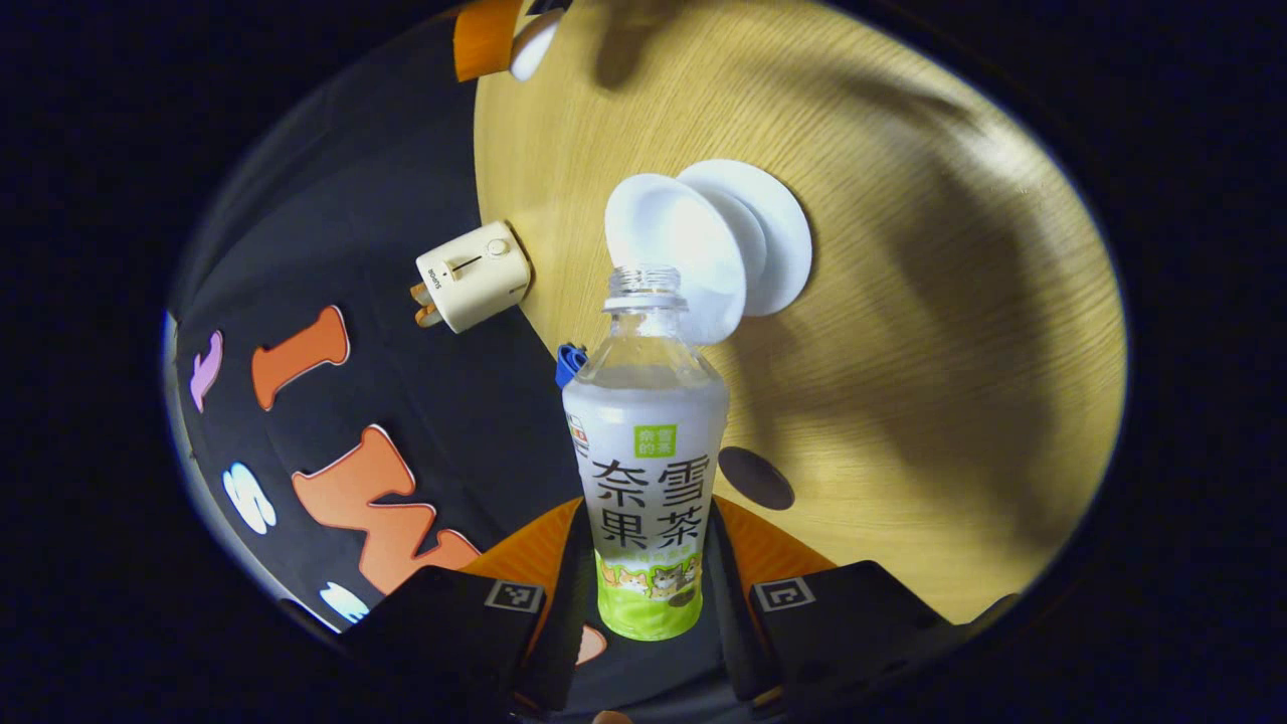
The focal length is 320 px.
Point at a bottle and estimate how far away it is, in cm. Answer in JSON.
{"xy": [646, 395], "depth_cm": 9.3}
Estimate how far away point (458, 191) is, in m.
0.630
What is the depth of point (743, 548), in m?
0.094
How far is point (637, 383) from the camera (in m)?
0.096
